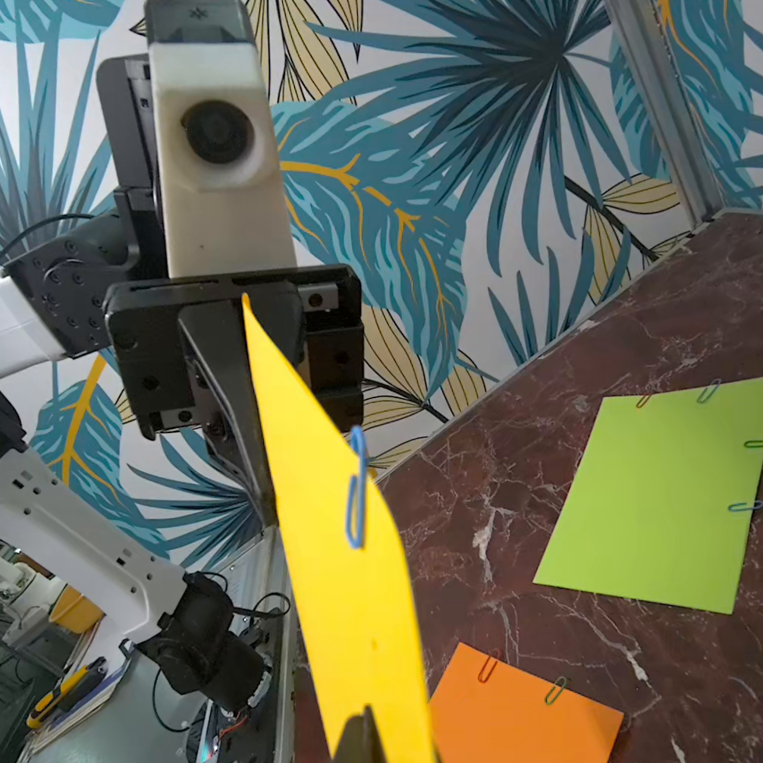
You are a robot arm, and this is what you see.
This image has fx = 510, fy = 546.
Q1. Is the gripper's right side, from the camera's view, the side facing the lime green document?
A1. yes

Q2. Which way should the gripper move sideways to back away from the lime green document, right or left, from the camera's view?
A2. left

